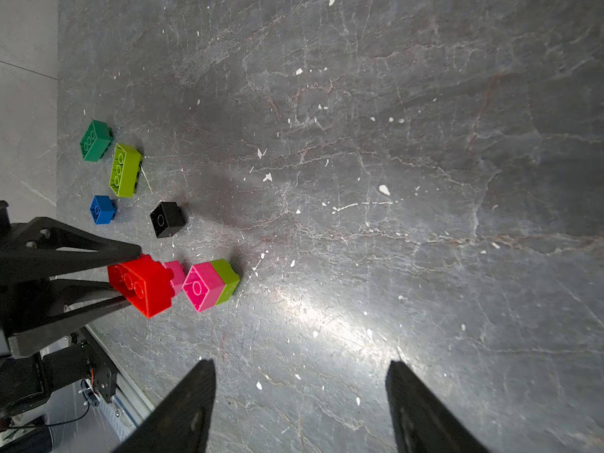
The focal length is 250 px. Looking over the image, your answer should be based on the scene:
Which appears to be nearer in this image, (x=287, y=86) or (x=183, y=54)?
(x=287, y=86)

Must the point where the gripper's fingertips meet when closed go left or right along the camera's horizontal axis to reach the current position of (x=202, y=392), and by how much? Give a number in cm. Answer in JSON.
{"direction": "left", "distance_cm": 3.4}

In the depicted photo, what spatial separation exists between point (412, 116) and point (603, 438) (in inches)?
7.98

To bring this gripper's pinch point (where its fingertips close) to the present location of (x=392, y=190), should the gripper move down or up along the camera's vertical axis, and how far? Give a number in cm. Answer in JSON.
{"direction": "up", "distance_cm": 7.6}

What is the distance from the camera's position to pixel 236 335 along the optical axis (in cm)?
28.4

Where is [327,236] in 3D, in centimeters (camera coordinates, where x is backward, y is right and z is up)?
(-21.6, 2.2, -0.8)

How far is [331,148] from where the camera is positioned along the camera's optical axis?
210 millimetres

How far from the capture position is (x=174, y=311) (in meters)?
0.347

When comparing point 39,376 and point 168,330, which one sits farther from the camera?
point 39,376

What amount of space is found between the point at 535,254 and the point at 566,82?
8.9 cm

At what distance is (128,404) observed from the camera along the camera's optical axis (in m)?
0.438

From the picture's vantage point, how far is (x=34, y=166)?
1.951 ft

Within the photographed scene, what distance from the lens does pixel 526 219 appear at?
147 mm

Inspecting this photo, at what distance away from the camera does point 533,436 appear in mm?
151

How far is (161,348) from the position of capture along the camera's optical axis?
1.221 ft

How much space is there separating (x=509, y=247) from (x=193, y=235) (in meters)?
0.307

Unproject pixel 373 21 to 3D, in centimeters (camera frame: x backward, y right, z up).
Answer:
(-18.6, 5.3, 14.0)

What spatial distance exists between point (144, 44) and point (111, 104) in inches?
4.65

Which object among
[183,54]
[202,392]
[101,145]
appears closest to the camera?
[202,392]

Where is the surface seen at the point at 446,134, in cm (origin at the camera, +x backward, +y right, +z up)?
(-16.6, 9.5, 5.6)

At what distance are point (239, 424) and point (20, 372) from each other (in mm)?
392

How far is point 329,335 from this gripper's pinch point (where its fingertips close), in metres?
0.134

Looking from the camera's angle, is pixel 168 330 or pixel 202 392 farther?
pixel 168 330

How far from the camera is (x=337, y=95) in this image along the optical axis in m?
0.204

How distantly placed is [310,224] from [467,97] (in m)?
0.139

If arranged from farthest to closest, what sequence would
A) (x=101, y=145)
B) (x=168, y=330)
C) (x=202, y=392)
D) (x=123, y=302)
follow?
(x=101, y=145) → (x=168, y=330) → (x=123, y=302) → (x=202, y=392)

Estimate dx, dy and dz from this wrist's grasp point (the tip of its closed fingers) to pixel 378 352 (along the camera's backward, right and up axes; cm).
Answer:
(-10.4, 5.8, -4.1)
